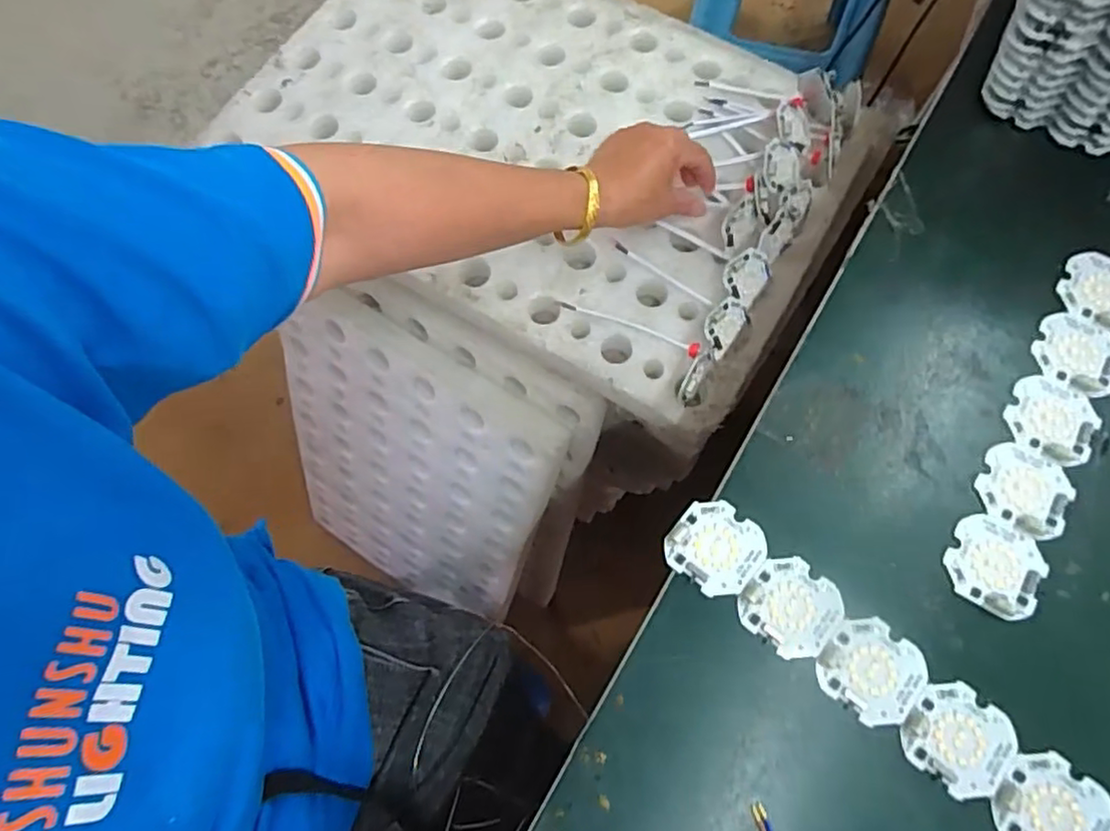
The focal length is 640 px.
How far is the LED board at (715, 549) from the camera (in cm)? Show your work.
Edge pixels: (679, 519), (753, 577)
True size ≈ 5.1 cm
Size in pixels = √((753 - 679)² + (577 - 519)²) = 94 px
Depth = focal length · true size / size in pixels = 640 · 5.1 / 94 = 34.7 cm
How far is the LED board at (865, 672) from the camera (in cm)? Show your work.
Edge pixels: (830, 639), (914, 703)
True size ≈ 5.3 cm
Size in pixels = √((914 - 830)² + (703 - 639)²) = 106 px
Depth = focal length · true size / size in pixels = 640 · 5.3 / 106 = 32.0 cm
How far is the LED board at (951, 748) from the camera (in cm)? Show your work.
Edge pixels: (913, 707), (1003, 775)
True size ≈ 5.5 cm
Size in pixels = √((1003 - 913)² + (775 - 707)²) = 113 px
Depth = focal length · true size / size in pixels = 640 · 5.5 / 113 = 31.2 cm
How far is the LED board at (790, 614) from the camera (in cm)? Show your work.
Edge pixels: (751, 578), (830, 638)
True size ≈ 5.2 cm
Size in pixels = √((830 - 751)² + (638 - 578)²) = 99 px
Depth = focal length · true size / size in pixels = 640 · 5.2 / 99 = 33.6 cm
